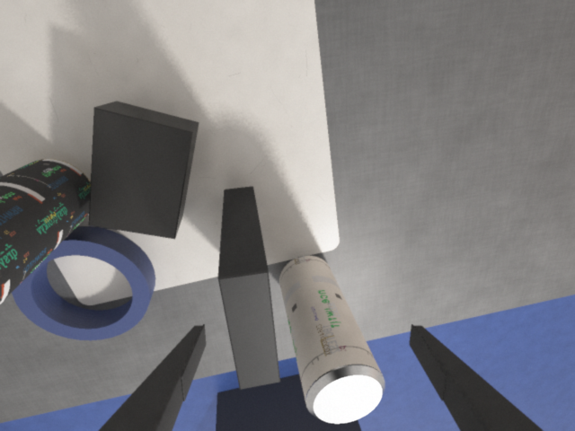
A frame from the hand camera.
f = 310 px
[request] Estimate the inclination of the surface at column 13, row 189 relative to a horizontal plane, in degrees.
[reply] 90 deg.
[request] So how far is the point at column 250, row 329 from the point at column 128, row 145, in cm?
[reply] 14 centimeters.
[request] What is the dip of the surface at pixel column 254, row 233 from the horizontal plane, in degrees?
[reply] 90 deg.
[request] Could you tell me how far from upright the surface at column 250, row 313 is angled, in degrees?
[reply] 90 deg.
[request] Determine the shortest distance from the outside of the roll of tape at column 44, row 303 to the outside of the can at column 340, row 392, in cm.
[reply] 12 centimeters.
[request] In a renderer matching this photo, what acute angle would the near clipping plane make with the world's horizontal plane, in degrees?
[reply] 27 deg.
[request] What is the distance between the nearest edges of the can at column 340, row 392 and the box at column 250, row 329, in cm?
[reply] 2 centimeters.
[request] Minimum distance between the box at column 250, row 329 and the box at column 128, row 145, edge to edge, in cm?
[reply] 3 centimeters.
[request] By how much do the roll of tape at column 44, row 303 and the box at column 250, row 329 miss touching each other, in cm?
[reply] 7 centimeters.
